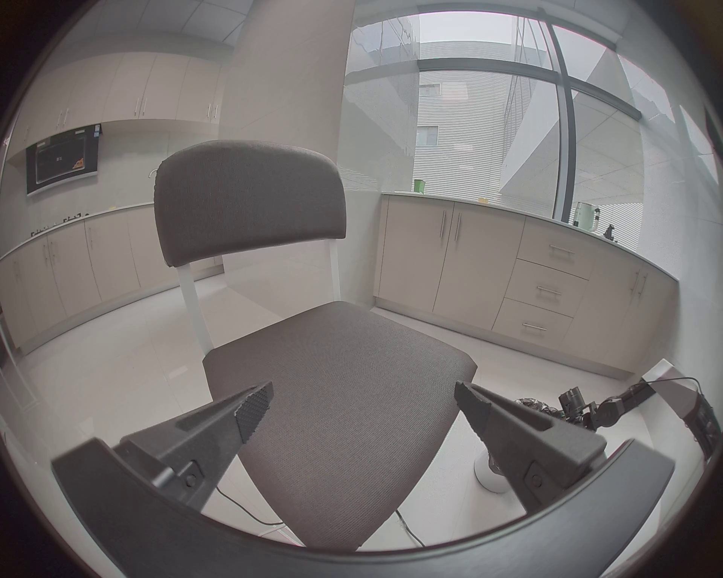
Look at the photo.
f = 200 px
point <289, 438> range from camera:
18.1 centimetres
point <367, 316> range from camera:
45.7 centimetres
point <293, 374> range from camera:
27.4 centimetres
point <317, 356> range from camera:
31.8 centimetres
